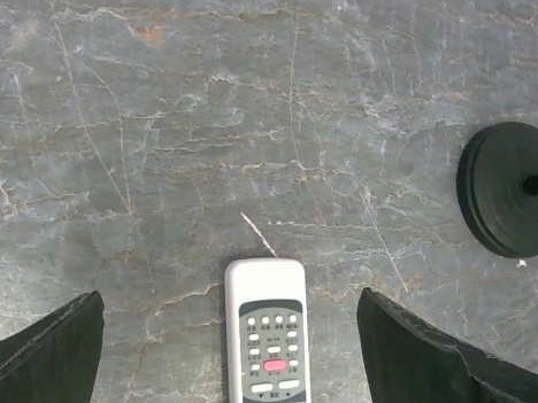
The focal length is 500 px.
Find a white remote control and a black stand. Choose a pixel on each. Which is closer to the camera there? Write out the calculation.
White remote control: at (268, 373), depth ≈ 31.7 cm
Black stand: at (515, 176), depth ≈ 39.8 cm
Depths: 31.7 < 39.8
Answer: white remote control
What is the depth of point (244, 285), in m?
0.32
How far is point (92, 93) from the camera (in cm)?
31.0
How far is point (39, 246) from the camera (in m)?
0.29
